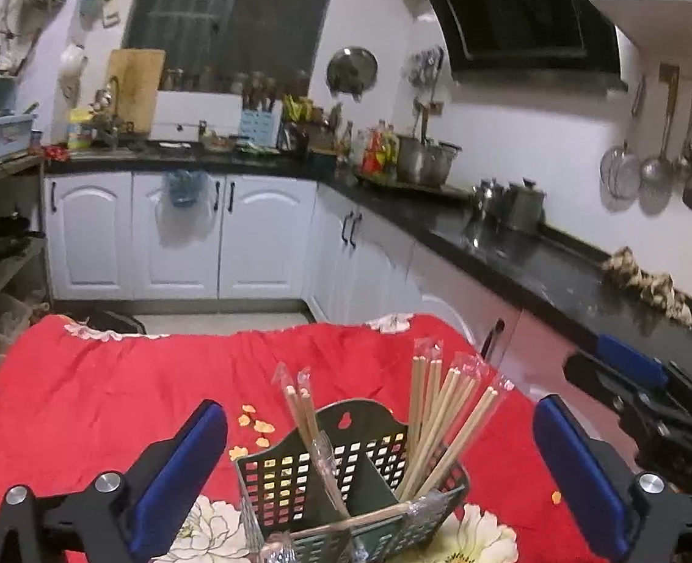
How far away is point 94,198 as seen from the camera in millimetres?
1295

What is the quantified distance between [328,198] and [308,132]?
25.42 inches

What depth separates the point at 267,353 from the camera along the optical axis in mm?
563

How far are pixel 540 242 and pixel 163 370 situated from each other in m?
1.060

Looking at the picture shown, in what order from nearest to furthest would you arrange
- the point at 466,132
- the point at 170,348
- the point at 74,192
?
the point at 170,348 → the point at 74,192 → the point at 466,132

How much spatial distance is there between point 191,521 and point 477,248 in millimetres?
720

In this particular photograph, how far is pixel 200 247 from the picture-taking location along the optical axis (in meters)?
1.572

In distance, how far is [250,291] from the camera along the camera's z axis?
1.757 m

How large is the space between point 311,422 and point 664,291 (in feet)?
2.807

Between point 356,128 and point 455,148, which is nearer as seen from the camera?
point 455,148

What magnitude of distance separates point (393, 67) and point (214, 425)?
2359mm

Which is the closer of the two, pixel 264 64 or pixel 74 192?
pixel 74 192

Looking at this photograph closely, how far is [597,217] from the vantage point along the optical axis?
973 mm

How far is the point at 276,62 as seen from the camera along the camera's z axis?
1891mm

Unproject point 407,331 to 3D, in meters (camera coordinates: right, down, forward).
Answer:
(0.115, 0.094, 0.700)

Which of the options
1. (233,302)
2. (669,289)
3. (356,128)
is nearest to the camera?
(669,289)

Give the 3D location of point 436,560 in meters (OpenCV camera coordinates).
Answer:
(0.083, 0.270, 0.283)

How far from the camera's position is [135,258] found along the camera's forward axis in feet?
4.838

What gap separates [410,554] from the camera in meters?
0.290

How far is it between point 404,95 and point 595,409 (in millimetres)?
1992

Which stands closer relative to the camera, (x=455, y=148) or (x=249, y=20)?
(x=455, y=148)

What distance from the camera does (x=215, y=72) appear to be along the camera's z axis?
181.0 centimetres

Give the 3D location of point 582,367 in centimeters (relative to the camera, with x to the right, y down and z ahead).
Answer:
(12.0, 4.3, 16.1)
